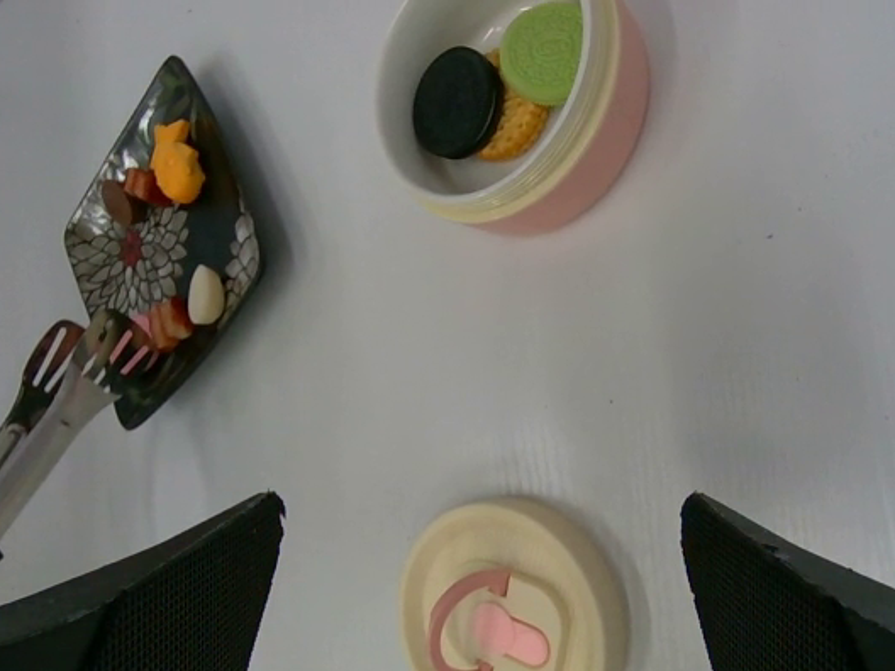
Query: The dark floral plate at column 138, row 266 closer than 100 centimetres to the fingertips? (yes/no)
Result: Yes
